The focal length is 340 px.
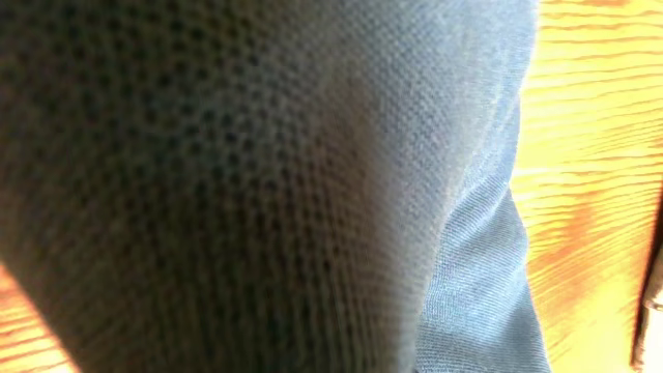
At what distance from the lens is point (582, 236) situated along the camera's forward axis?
11.41 inches

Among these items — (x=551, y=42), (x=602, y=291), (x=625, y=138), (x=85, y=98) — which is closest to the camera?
(x=85, y=98)

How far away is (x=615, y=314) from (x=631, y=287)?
1.42 inches

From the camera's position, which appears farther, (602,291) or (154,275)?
(602,291)

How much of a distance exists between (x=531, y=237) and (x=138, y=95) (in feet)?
0.907

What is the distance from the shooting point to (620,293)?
34.8cm

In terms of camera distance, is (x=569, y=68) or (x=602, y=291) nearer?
(x=569, y=68)

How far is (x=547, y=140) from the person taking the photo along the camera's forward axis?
0.240 metres

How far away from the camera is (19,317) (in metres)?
0.111

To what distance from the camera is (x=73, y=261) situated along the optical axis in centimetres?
4.6

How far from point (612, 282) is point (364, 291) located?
396 mm

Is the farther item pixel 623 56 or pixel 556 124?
pixel 623 56

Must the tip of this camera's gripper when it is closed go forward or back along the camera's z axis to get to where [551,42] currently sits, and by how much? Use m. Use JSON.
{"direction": "forward", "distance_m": 0.129}

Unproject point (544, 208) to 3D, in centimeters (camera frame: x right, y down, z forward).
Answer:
(16.0, 1.6, 25.3)

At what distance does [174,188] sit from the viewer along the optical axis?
0.154 feet

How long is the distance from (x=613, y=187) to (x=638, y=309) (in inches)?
7.31

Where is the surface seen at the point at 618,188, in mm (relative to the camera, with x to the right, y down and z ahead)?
(265, 1, 308)

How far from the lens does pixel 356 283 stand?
61 millimetres

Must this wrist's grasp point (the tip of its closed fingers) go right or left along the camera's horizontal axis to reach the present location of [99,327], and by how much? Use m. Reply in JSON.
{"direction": "left", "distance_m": 0.032}

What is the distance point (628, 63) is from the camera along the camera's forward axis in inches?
10.94

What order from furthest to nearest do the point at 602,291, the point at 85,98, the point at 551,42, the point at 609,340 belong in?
the point at 609,340 → the point at 602,291 → the point at 551,42 → the point at 85,98

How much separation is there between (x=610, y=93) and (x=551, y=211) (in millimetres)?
113

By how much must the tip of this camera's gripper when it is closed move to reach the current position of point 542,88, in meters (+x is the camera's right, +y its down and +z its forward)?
(0.144, -0.101, 0.132)

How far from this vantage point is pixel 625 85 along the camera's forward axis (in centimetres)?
28.2

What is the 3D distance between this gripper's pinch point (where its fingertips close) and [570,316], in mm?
314

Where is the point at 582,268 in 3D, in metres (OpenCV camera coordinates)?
(0.225, 0.074, 0.300)

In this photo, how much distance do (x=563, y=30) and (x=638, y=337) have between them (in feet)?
1.259
